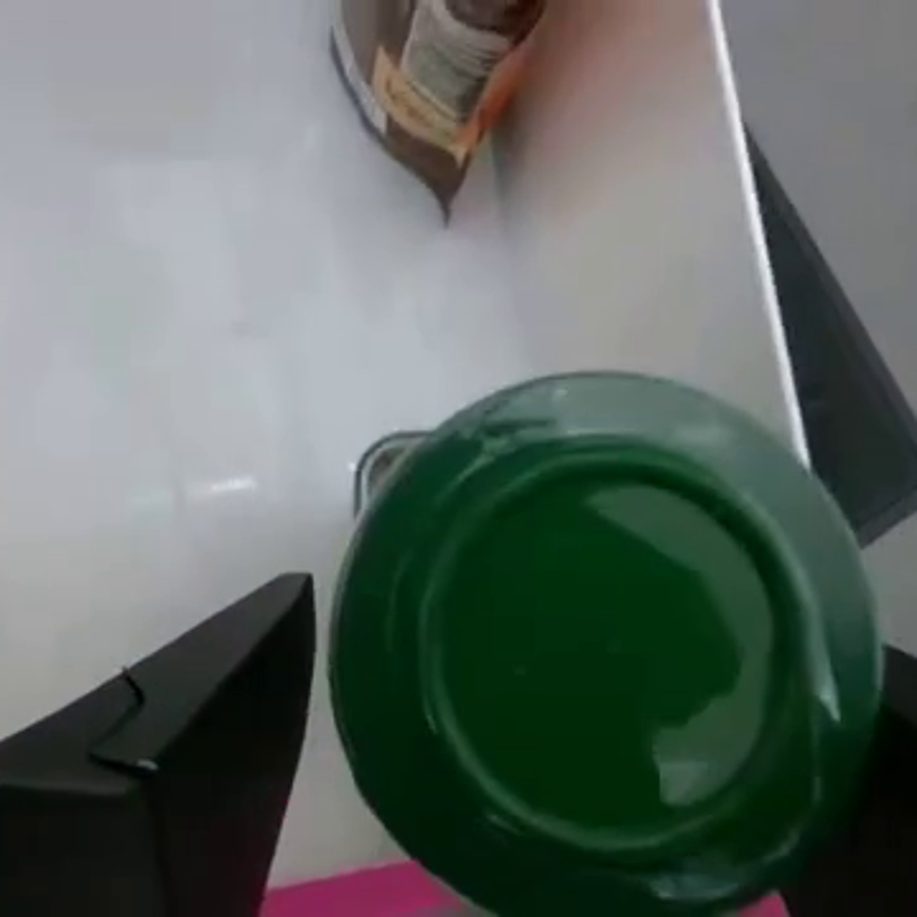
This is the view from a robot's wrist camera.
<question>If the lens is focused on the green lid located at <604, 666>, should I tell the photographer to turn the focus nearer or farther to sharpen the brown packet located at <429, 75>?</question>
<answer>farther</answer>
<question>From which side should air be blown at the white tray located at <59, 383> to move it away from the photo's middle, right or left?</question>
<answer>right</answer>
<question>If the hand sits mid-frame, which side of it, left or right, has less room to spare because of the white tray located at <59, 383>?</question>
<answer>left</answer>
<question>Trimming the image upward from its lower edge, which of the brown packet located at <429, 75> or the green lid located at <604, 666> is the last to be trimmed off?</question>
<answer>the brown packet</answer>
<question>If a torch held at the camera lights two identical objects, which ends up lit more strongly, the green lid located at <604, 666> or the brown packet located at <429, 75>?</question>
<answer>the green lid</answer>
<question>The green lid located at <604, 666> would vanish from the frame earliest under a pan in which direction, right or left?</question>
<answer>left</answer>
